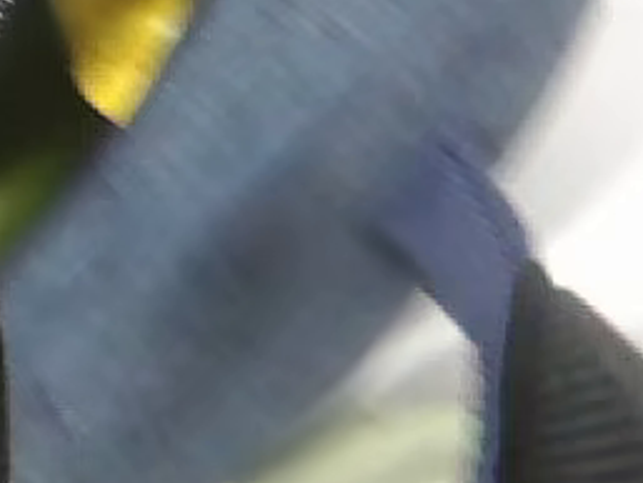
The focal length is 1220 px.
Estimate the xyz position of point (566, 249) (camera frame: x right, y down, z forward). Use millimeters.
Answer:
(62, 2, 316)

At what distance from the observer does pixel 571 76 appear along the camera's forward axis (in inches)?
12.62

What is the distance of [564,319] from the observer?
11.1 cm

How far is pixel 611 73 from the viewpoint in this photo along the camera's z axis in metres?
0.32

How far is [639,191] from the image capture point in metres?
0.31

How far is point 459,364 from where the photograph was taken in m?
0.32

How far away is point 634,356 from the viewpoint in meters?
0.10

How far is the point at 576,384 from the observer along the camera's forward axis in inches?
3.95

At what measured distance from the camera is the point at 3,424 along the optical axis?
0.386 ft

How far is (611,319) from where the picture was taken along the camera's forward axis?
0.31 metres
